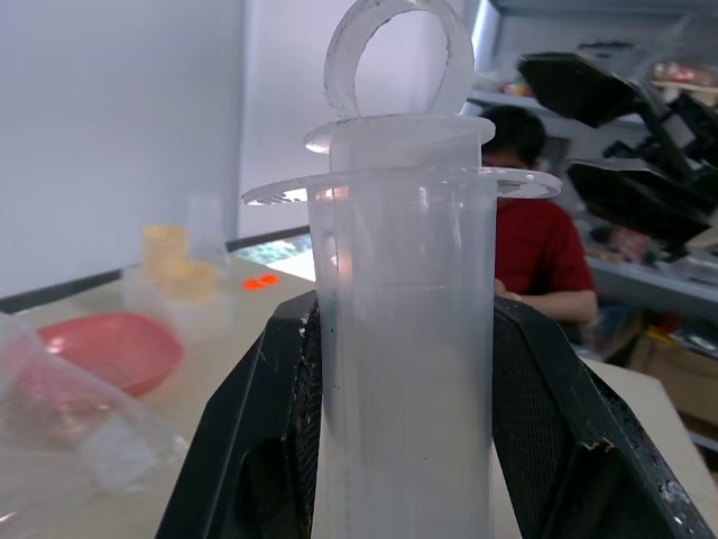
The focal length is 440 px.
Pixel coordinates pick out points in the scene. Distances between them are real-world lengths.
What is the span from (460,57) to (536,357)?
0.189 feet

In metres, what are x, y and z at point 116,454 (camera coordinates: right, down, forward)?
(-0.175, 0.132, 0.317)

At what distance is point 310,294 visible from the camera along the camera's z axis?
97mm

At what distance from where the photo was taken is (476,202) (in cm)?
7.9

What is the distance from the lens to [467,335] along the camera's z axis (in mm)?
83

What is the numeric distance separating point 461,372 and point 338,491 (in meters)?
0.039

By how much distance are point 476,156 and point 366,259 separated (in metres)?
0.030

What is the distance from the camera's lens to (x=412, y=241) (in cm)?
7.9

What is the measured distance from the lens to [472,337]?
3.27 inches

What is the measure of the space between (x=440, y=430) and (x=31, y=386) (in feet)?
1.182

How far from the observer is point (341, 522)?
0.095 m

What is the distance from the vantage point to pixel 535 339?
0.245 feet

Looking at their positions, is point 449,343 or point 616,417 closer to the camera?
point 616,417

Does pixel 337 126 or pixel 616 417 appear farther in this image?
pixel 337 126

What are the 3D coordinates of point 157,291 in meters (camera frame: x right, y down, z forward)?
(-0.226, 0.020, 0.497)

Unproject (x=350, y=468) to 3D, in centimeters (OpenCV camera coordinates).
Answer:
(-0.1, 4.1, 9.2)

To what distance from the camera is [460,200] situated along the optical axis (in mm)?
78

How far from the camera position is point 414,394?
0.084 meters

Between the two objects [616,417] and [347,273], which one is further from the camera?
[347,273]

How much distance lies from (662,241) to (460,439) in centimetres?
18.5

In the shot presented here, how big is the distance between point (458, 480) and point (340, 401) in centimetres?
2.8
